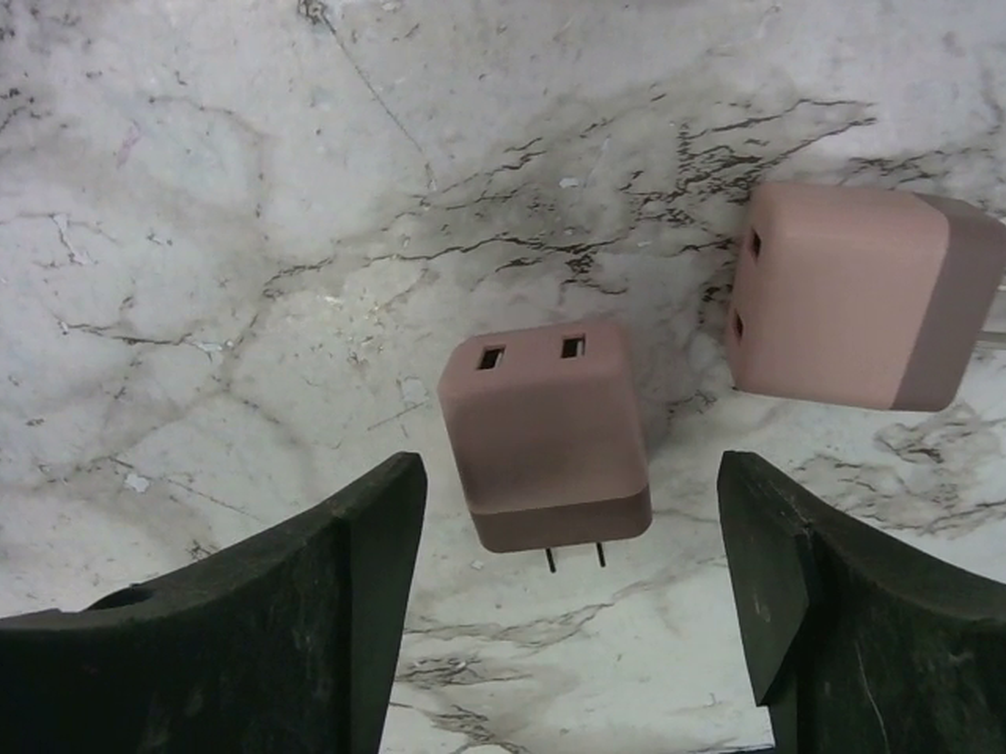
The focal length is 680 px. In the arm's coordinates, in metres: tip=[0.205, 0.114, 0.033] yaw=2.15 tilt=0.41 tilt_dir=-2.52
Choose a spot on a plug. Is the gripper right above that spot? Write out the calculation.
Plug: at (538, 396)
Going straight down, the gripper lands at: (574, 465)
Offset right in the picture ≈ -0.007 m
Offset up in the picture ≈ 0.019 m
Picture right, in the arm's axes = (cos(yaw), sin(yaw)) = (cos(2.15), sin(2.15)) = (-0.547, 0.837)
Picture up, in the arm's axes = (-sin(yaw), cos(yaw)) = (-0.837, -0.547)
Move = offset right × picture right + offset up × picture up = -0.007 × (-0.547, 0.837) + 0.019 × (-0.837, -0.547) = (-0.012, -0.016) m
Target = tip + move = (0.205, 0.114) + (-0.012, -0.016) = (0.193, 0.098) m
Length of the move = √((-0.012)² + (-0.016)²) = 0.02000 m
Lined up (within 0.02 m)? 0.02000 ≥ 0.02, so no
